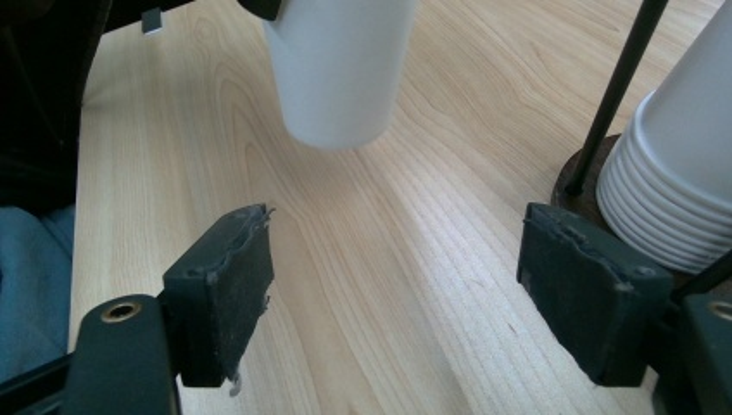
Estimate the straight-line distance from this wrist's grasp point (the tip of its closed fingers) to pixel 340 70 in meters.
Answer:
0.07

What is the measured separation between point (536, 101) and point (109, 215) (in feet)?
0.97

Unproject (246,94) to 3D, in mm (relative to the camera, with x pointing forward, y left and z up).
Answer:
(300, 95, 92)

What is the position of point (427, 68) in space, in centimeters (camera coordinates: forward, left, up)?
(28.4, -4.8, 10.6)

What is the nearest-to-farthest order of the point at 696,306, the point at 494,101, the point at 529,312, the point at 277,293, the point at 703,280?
the point at 696,306 → the point at 703,280 → the point at 529,312 → the point at 277,293 → the point at 494,101

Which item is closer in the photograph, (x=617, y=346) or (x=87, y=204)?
(x=617, y=346)

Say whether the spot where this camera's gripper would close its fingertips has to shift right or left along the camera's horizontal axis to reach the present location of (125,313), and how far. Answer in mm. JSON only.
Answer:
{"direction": "left", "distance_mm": 53}

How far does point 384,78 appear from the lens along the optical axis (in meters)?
0.16

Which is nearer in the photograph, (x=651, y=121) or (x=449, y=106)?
(x=651, y=121)

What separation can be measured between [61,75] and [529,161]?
0.41m

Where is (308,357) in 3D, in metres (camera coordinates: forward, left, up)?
(0.176, 0.026, -0.070)

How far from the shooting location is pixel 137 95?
326 mm

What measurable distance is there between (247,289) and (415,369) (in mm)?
109

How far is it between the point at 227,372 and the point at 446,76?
0.26m

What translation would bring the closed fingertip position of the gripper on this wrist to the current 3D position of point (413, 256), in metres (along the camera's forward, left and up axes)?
(0.084, -0.017, -0.017)

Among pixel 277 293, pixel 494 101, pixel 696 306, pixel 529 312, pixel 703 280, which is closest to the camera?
pixel 696 306

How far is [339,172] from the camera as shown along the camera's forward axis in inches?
9.36

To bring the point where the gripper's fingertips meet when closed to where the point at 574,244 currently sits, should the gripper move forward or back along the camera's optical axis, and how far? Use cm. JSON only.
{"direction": "back", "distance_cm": 3.4}

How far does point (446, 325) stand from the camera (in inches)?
6.85

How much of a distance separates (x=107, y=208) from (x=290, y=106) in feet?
0.56

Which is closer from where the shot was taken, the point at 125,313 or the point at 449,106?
the point at 125,313

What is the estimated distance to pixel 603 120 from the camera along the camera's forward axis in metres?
0.15

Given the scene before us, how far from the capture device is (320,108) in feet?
0.53

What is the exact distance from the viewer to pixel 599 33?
27.8 centimetres

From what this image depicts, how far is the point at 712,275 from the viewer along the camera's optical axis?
13.5cm

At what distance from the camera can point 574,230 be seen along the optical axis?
8.3 cm

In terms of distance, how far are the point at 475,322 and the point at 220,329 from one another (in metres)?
0.13
